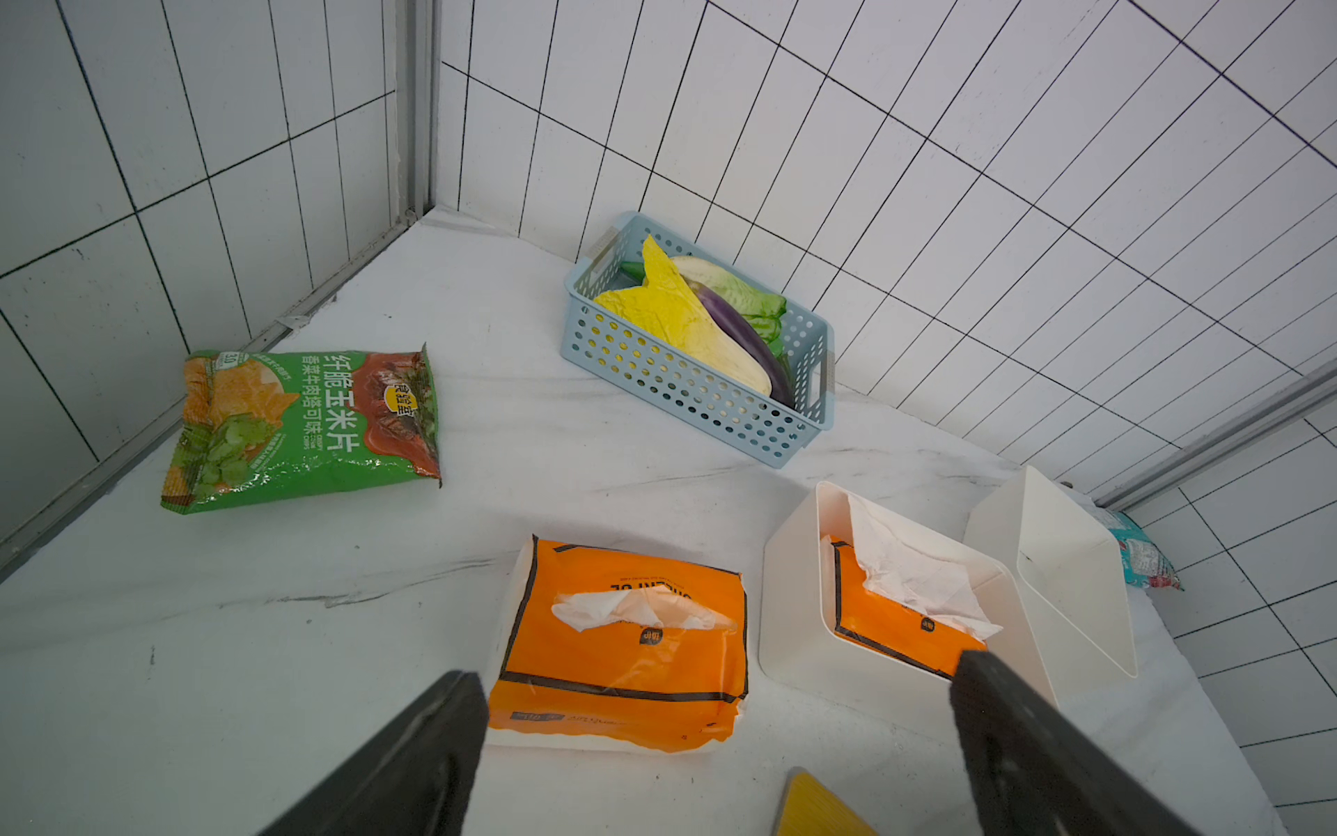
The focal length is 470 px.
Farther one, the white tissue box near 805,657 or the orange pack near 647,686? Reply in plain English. Of the pair the white tissue box near 805,657 and the orange pack near 647,686, the one farther out is the white tissue box.
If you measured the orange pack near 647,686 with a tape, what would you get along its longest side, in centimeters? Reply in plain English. Along its longest axis, the orange pack near 647,686 measures 14.2 cm.
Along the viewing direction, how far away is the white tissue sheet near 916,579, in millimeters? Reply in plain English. The camera sees the white tissue sheet near 916,579 at a depth of 380 mm.
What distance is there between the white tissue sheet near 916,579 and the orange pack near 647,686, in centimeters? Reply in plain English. The segment joining the white tissue sheet near 916,579 and the orange pack near 647,686 has a length of 23.9 cm.
